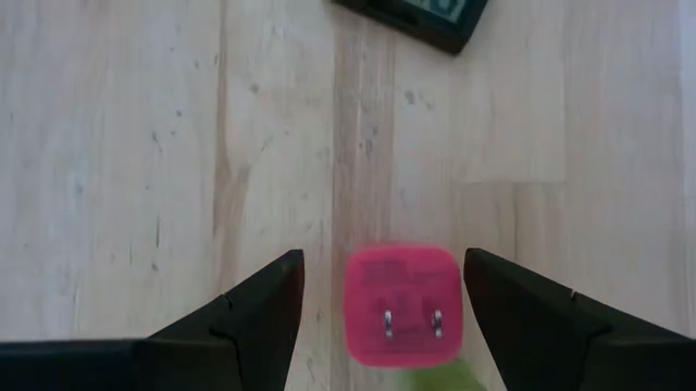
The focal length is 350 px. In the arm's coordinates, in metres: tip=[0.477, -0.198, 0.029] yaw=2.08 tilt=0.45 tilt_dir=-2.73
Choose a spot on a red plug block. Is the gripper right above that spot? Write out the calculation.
Red plug block: pixel (402, 289)
Spot straight below the gripper: (383, 260)
Offset right in the image ≈ 0.005 m
Offset up in the image ≈ -0.007 m
Image right, in the arm's axes = (cos(yaw), sin(yaw)) = (cos(2.08), sin(2.08)) = (-0.487, 0.873)
Image up, in the arm's axes = (-sin(yaw), cos(yaw)) = (-0.873, -0.487)
Move = offset right * image right + offset up * image up = 0.005 * (-0.487, 0.873) + (-0.007) * (-0.873, -0.487) = (0.004, 0.008) m
Goal = tip + move = (0.477, -0.198) + (0.004, 0.008) = (0.481, -0.190) m
Length of the move = sqrt(0.004^2 + 0.008^2) = 0.009 m
Lined up (within 0.02 m)? 0.009 < 0.02, so yes
